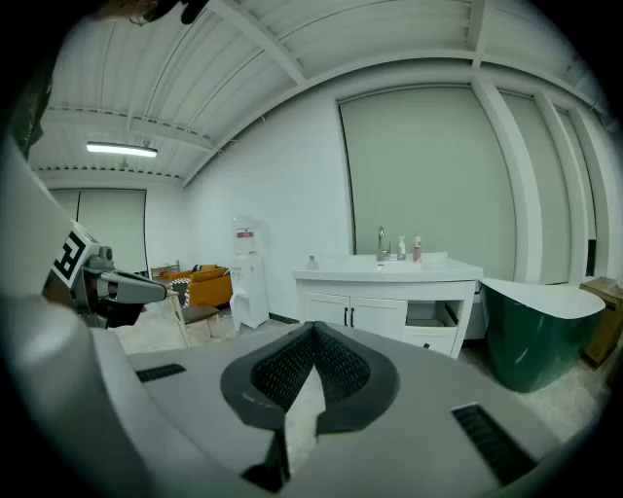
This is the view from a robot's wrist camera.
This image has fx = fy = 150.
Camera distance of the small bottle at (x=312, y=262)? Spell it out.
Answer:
Three feet
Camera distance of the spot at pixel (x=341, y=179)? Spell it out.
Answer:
Four feet
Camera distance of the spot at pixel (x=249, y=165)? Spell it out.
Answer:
Six feet
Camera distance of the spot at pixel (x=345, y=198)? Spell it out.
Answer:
Four feet
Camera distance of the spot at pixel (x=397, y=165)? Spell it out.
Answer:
Four feet
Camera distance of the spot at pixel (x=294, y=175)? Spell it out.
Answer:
Five feet
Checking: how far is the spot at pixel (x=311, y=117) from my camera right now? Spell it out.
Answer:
Four feet
